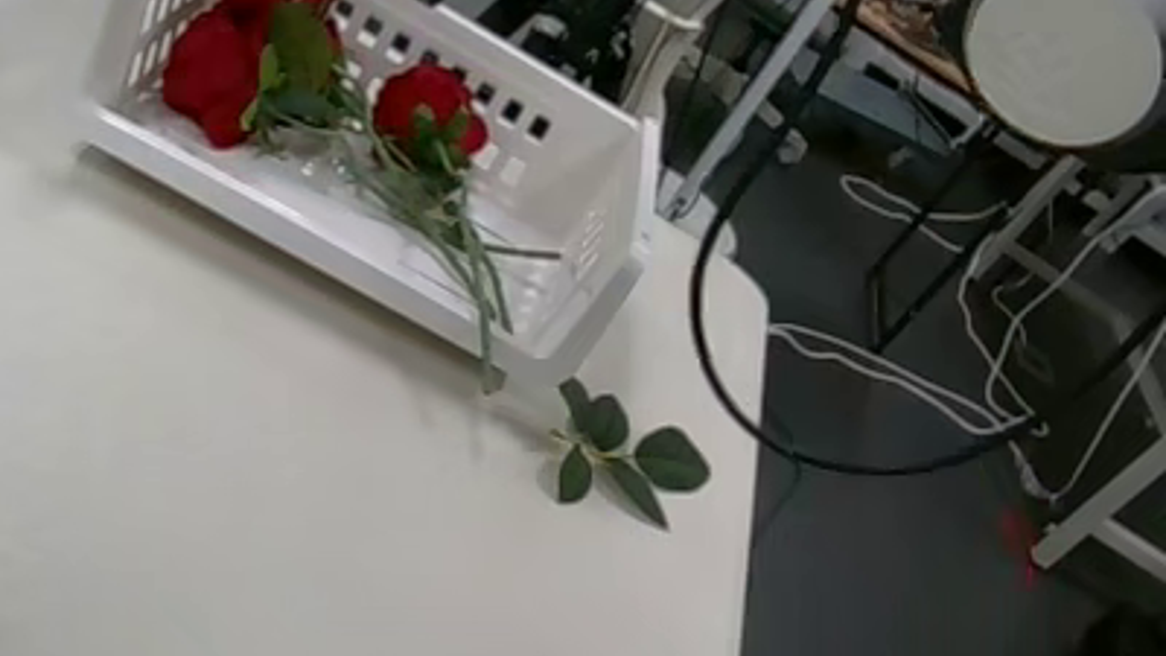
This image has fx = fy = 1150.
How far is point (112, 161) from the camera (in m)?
0.720
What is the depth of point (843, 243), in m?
3.572
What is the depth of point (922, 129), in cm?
414.3
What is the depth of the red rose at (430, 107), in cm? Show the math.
Physical span ≈ 7.7 cm
Endpoints: (377, 99), (480, 115)
Apparent span = sqrt((480 - 377)^2 + (115 - 99)^2) = 104 px
Distance = focal length * physical span / apparent span = 1150 * 7.7 / 104 = 85.1 cm
